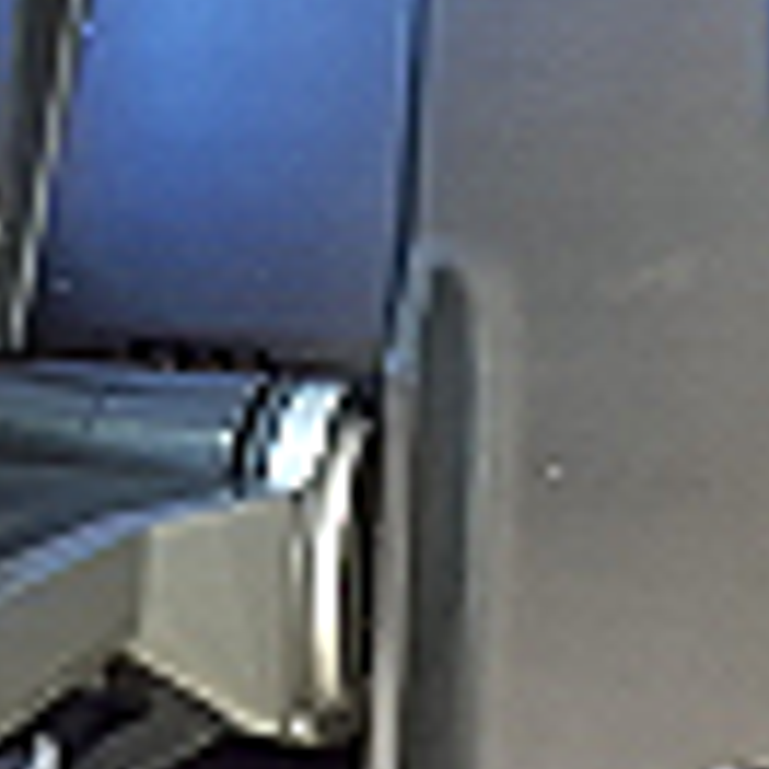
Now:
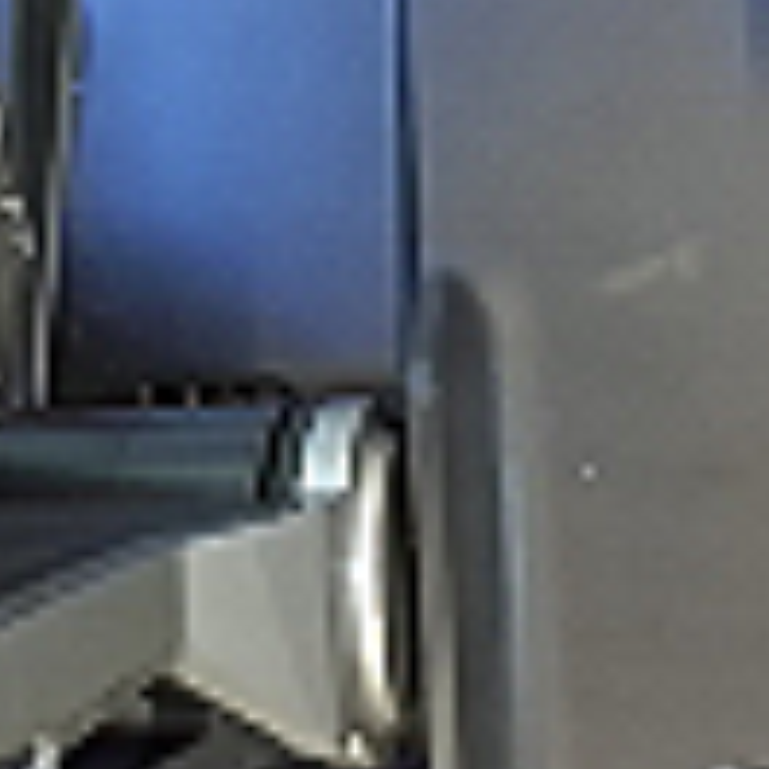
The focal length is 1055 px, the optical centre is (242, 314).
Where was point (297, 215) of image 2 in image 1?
[296, 184]
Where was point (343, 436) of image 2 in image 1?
[319, 417]
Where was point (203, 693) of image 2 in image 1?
[156, 669]
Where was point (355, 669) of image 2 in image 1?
[306, 649]
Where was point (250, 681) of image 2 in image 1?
[202, 659]
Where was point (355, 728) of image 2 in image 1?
[300, 706]
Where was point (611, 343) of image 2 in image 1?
[594, 350]
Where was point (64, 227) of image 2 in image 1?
[59, 166]
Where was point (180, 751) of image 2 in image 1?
[129, 724]
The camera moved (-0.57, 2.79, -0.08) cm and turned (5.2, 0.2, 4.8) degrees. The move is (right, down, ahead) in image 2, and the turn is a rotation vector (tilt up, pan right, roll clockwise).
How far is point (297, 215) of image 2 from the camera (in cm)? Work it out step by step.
In image 1: (296, 184)
Lens distortion: small
Corrected for the turn = (296, 184) rotated by (-5.2, -0.2, -4.8) degrees = (285, 276)
Disparity in y = 276 - 215 = 61 px
Pixels from centre = 276 - 314 = -38 px
Depth = (focal length * move down - pixels from centre * move ahead) / disparity = (1055 * 2.79 - (-38) * (-0.08)) / 61 = (2943.45 - 3.04) / 61 = 2940.41 / 61 = 48.2 cm
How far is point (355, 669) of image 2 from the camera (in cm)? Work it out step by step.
In image 1: (306, 649)
Lens distortion: small
Corrected for the turn = (306, 649) rotated by (-5.2, -0.2, -4.8) degrees = (337, 751)
Disparity in y = 751 - 669 = 82 px
Pixels from centre = 751 - 314 = 437 px
Depth = (focal length * move down - pixels from centre * move ahead) / disparity = (1055 * 2.79 - 437 * (-0.08)) / 82 = (2943.45 - (-34.96)) / 82 = 2978.41 / 82 = 36.3 cm
